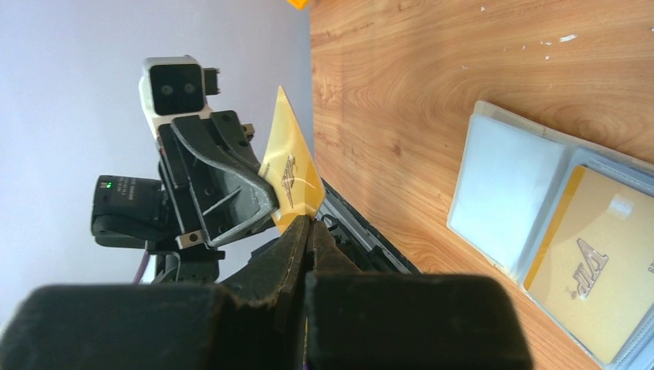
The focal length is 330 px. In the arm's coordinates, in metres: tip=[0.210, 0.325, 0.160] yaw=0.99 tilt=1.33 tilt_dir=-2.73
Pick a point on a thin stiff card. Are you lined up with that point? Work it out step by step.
Thin stiff card: at (289, 173)
Where the gripper would land if it went straight down: (547, 191)
Offset right in the picture ≈ -0.015 m
Offset up in the picture ≈ 0.020 m
Picture right, in the arm's axes = (cos(yaw), sin(yaw)) = (cos(0.99), sin(0.99)) = (0.549, 0.836)
Picture up, in the arm's axes = (-sin(yaw), cos(yaw)) = (-0.836, 0.549)
Move = offset right × picture right + offset up × picture up = -0.015 × (0.549, 0.836) + 0.020 × (-0.836, 0.549) = (-0.025, -0.002) m
Target = tip + move = (0.210, 0.325) + (-0.025, -0.002) = (0.185, 0.323) m
Length of the move = √((-0.025)² + (-0.002)²) = 0.025 m
Lined up (within 0.02 m)? 0.025 ≥ 0.02, so no
